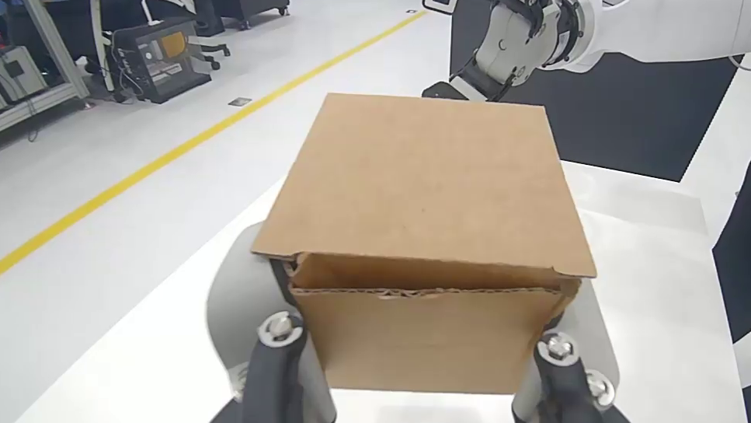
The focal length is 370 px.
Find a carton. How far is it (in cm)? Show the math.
Location: (422, 226)
Edge pixels: (255, 238), (590, 250)
Apparent size = √((590 − 255)² + (250 − 238)²) = 335 px
Real size ≈ 8.5 cm
Depth = focal length × real size / apparent size = 370 × 8.5 / 335 = 9.4 cm
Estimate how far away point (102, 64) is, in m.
2.31
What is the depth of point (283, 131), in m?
2.10
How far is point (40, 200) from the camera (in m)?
1.64
